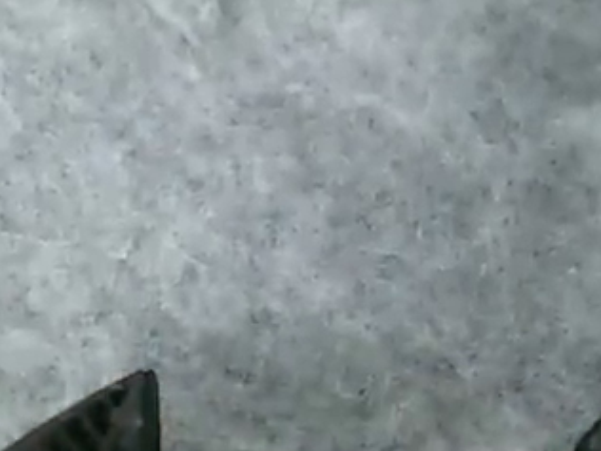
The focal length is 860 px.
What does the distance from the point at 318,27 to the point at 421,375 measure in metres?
0.060

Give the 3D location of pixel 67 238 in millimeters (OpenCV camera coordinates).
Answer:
(-37, 2, 132)

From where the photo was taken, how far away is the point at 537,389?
15.2 centimetres

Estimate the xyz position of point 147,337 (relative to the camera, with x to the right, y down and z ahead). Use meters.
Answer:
(-0.025, 0.018, 0.135)

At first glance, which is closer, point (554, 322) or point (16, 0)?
point (16, 0)

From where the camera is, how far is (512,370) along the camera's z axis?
0.150 metres

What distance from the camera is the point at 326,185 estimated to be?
0.467 ft

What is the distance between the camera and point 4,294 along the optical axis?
0.426 ft

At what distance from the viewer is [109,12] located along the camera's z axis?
5.24 inches

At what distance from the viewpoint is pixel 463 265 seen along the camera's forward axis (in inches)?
5.83

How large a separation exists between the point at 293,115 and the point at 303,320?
34 mm

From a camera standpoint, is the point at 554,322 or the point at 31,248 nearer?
the point at 31,248

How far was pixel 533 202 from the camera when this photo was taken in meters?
0.151

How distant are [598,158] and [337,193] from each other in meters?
0.046

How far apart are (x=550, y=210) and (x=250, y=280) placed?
53mm

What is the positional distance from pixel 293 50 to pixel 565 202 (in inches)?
2.11

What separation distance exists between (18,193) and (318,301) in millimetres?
51

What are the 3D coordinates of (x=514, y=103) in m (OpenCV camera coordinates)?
(0.036, -0.020, 0.150)

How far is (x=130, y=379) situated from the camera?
120 mm

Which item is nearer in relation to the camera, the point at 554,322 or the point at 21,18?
the point at 21,18

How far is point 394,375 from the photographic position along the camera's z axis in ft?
0.475
